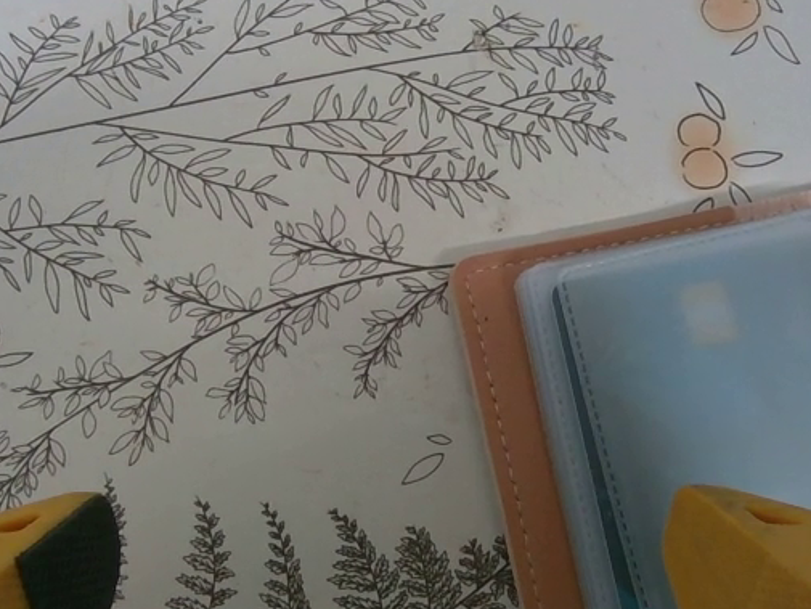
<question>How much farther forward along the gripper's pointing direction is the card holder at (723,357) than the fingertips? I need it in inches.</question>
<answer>1.2 in</answer>
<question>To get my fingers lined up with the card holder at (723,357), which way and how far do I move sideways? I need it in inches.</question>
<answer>2.5 in to the right</answer>
